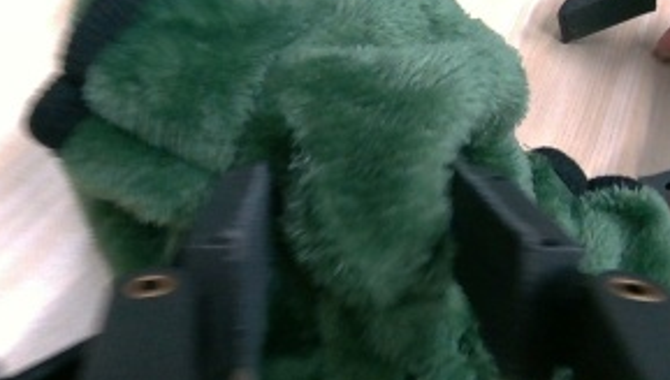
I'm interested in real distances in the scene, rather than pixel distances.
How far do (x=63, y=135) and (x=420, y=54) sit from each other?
81mm

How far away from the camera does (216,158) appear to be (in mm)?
106

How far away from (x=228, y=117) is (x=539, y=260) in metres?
0.066

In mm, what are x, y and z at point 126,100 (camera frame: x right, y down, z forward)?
(-46, -20, 108)

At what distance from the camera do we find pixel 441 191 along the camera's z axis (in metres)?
0.097

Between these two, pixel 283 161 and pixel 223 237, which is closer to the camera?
pixel 223 237

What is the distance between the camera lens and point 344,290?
0.099m

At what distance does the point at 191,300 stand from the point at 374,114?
0.050 metres

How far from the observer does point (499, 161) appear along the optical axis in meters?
0.111

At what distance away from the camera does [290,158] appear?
10.2 centimetres

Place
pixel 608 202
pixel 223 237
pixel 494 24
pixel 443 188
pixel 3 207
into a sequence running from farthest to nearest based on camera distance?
pixel 494 24
pixel 608 202
pixel 3 207
pixel 443 188
pixel 223 237

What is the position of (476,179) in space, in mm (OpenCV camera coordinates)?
(26, -2, 93)

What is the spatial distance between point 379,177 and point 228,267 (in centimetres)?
3.6

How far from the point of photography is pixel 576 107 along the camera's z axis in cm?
22.3

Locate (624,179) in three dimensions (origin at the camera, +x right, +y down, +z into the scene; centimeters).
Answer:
(9.8, -0.4, 17.3)

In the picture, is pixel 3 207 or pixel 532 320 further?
pixel 3 207

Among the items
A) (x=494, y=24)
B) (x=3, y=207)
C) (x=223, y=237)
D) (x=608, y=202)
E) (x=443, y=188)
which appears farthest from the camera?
(x=494, y=24)

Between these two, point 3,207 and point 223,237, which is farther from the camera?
point 3,207

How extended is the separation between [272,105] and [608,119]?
0.181 metres

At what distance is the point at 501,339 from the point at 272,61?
70 millimetres

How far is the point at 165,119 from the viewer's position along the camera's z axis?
0.351ft

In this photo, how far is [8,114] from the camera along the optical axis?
0.501 ft

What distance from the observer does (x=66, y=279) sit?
0.447ft
